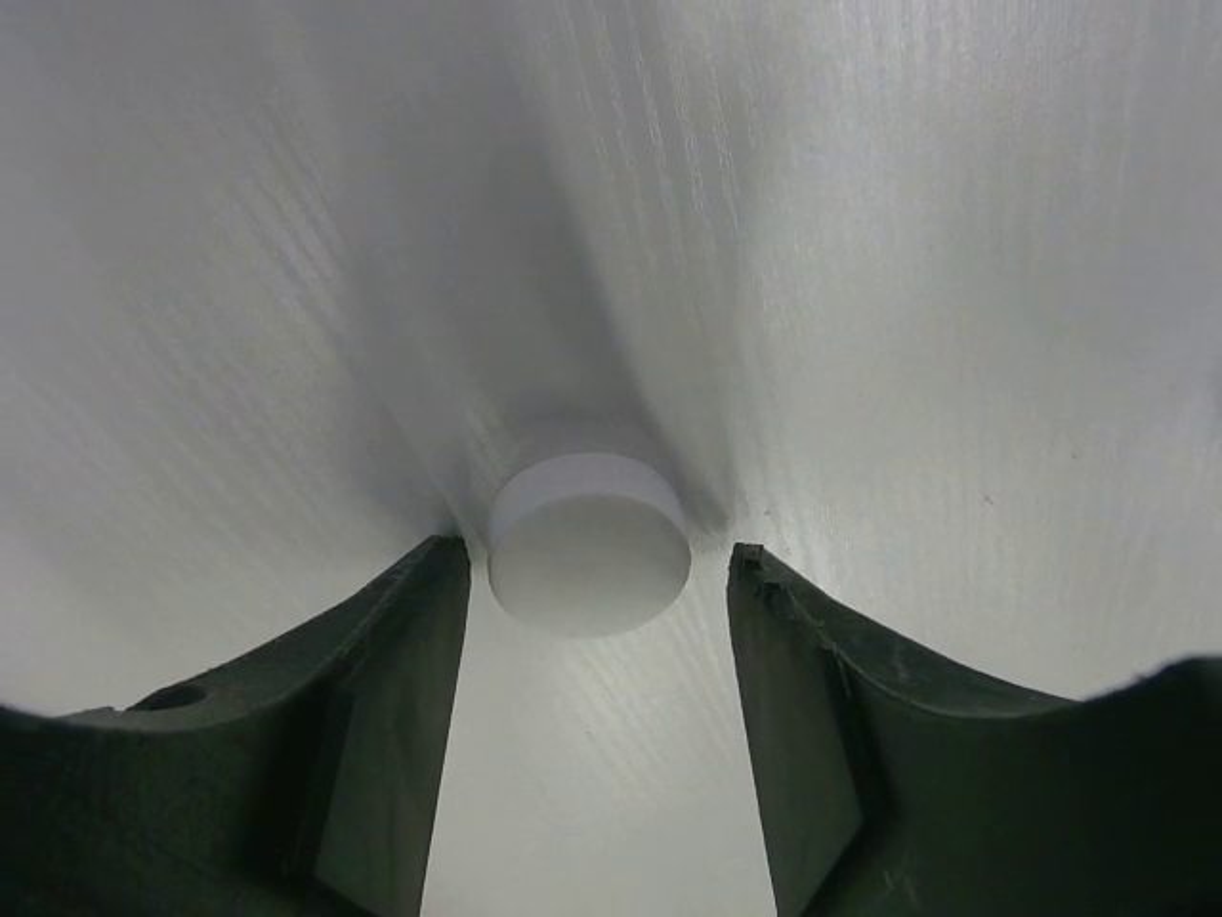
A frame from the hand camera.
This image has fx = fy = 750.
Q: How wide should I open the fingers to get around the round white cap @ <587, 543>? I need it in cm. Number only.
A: 4
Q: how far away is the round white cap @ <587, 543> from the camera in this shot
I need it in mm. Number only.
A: 134
